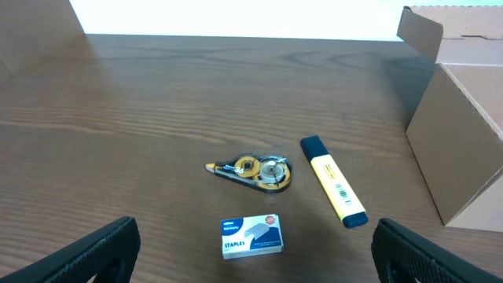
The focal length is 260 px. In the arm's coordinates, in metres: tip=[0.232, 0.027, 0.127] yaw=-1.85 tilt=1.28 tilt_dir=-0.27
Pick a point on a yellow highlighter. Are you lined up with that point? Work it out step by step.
Yellow highlighter: pixel (350, 211)
Going straight down, the gripper lands: below the picture
Gap right in the picture ≈ 0.087 m
Gap up in the picture ≈ 0.084 m
Picture right, in the arm's axes = (cos(yaw), sin(yaw)) = (cos(-1.85), sin(-1.85)) = (-0.276, -0.961)
Picture up, in the arm's axes = (-sin(yaw), cos(yaw)) = (0.961, -0.276)
Move = gap right × picture right + gap up × picture up = 0.087 × (-0.276, -0.961) + 0.084 × (0.961, -0.276) = (0.057, -0.107) m
New position = tip + move = (0.232, 0.027) + (0.057, -0.107) = (0.289, -0.080) m
Distance to move = √(0.057² + (-0.107)²) = 0.121 m
Lined up (within 0.02 m)? 0.121 ≥ 0.02, so no
